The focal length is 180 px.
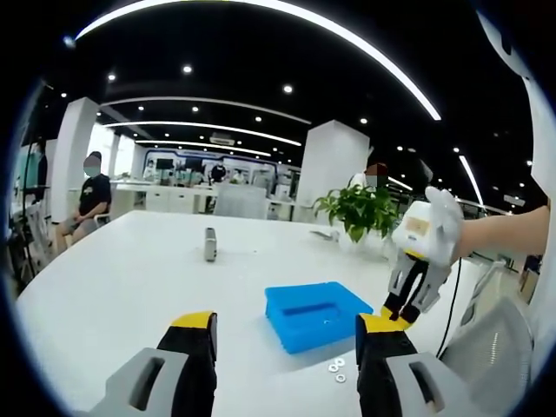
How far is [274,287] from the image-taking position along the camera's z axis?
1.028 ft

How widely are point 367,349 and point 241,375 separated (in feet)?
0.639

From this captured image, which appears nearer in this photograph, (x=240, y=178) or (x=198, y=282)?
(x=198, y=282)

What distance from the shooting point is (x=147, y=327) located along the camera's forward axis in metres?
0.190

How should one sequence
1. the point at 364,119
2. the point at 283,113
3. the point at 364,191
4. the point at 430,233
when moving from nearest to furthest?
the point at 430,233, the point at 364,191, the point at 364,119, the point at 283,113

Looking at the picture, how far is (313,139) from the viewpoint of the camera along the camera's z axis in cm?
339.9

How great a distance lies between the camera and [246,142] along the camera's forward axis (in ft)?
15.424

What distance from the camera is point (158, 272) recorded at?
0.351 metres

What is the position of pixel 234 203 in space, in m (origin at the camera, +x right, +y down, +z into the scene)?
(-0.501, -0.212, 1.665)

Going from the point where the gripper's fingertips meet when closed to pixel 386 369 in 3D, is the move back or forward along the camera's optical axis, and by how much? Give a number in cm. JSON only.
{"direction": "back", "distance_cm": 6.9}

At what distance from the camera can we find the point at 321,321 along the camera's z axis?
313 mm

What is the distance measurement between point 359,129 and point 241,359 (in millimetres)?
3907

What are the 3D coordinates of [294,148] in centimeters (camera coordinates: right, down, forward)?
(18.9, -220.1, 488.9)

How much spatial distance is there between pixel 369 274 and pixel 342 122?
3.327 metres

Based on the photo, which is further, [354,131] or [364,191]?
[354,131]

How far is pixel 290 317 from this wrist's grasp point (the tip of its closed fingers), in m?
0.226

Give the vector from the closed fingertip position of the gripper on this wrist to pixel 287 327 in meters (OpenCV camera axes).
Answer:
(-0.003, 0.080, 0.107)

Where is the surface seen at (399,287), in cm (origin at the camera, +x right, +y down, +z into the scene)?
(15.0, 8.3, 20.3)

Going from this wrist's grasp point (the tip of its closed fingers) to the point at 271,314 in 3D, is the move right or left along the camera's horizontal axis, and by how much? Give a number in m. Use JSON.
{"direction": "left", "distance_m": 0.030}

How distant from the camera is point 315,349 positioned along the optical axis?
240 millimetres

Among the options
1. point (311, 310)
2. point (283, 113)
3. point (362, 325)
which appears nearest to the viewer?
point (362, 325)

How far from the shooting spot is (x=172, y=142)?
4242 millimetres

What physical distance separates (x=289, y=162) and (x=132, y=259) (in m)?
5.064

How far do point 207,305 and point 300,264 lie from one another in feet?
1.135

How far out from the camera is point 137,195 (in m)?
2.345

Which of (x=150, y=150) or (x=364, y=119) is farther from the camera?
(x=150, y=150)

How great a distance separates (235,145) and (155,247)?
16.063 ft
